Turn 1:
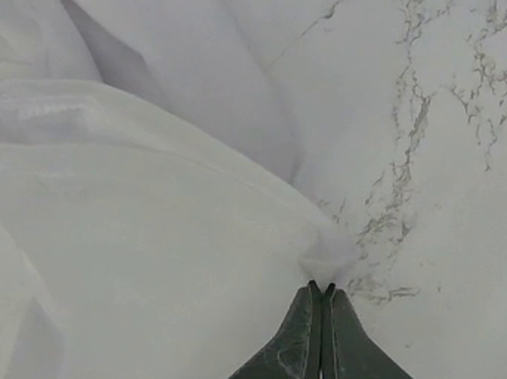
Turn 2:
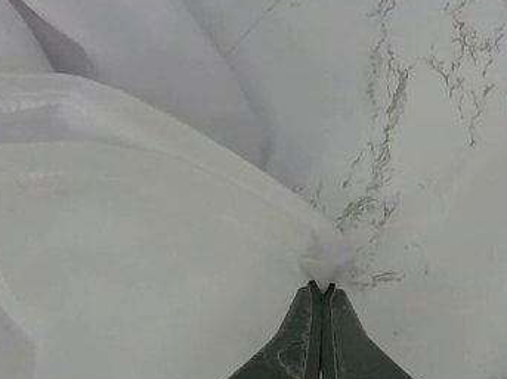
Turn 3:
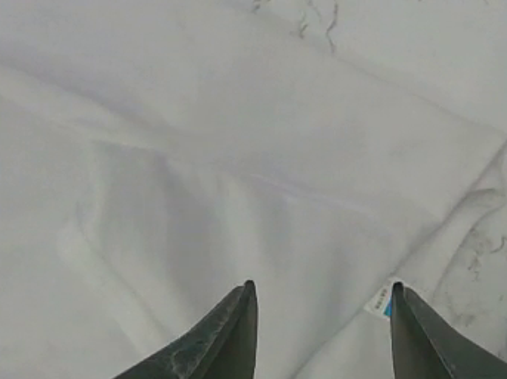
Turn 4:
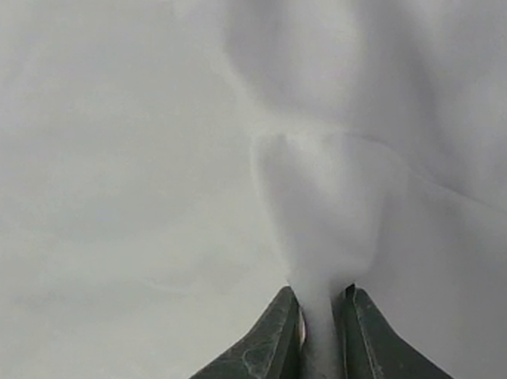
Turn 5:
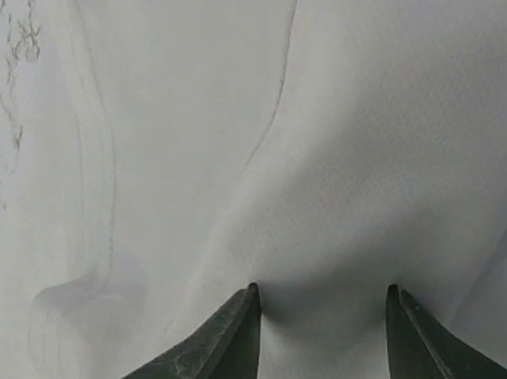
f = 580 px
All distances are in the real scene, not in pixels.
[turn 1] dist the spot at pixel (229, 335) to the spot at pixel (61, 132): 118 millimetres
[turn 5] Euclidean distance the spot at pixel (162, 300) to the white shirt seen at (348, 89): 110 millimetres
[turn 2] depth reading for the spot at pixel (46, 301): 264 millimetres
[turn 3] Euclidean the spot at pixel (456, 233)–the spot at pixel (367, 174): 63 millimetres
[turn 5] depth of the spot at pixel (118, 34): 227 millimetres
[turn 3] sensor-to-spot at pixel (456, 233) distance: 325 millimetres
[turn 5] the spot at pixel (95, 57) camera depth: 237 millimetres
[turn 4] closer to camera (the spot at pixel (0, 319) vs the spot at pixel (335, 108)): the spot at pixel (335, 108)
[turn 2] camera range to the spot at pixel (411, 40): 314 millimetres
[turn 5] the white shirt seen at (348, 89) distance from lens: 144 millimetres
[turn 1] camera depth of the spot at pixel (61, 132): 256 millimetres
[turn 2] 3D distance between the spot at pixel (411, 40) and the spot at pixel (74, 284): 213 millimetres
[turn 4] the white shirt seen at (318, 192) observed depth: 171 millimetres
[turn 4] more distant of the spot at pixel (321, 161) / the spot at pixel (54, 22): the spot at pixel (54, 22)
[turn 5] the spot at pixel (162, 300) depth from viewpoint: 213 millimetres
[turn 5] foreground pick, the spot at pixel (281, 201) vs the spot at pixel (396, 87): the spot at pixel (396, 87)
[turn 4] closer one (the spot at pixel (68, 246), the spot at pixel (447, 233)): the spot at pixel (447, 233)
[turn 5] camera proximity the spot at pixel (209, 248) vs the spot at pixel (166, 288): the spot at pixel (209, 248)
